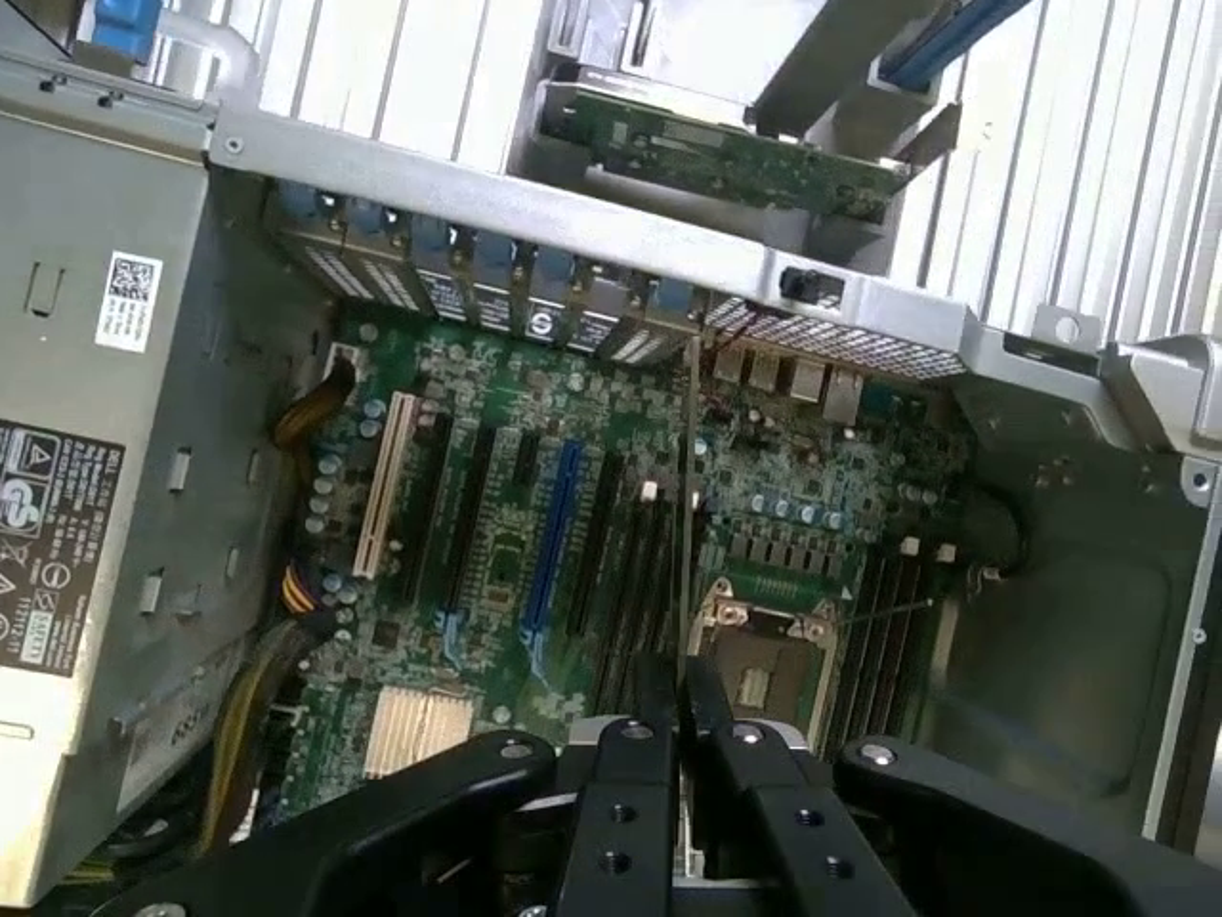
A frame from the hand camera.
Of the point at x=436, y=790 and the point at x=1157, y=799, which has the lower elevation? point at x=1157, y=799
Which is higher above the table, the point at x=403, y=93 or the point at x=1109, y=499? point at x=1109, y=499
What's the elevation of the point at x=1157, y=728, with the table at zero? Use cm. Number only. 14.8
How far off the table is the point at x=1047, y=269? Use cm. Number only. 0.0
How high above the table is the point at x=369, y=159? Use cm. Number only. 16.5
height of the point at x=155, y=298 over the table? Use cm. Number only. 15.7
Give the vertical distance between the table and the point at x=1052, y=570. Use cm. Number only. 8.1
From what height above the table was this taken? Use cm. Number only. 37.5
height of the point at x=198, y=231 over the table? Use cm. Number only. 15.6
